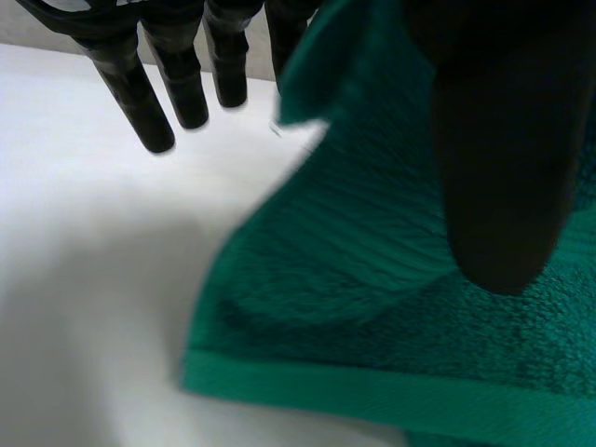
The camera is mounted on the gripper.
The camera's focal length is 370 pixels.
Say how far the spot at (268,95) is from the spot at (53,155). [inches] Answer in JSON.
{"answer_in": 14.5}
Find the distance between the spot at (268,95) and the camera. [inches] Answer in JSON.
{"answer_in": 22.4}
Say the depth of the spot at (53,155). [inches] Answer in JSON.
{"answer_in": 10.2}
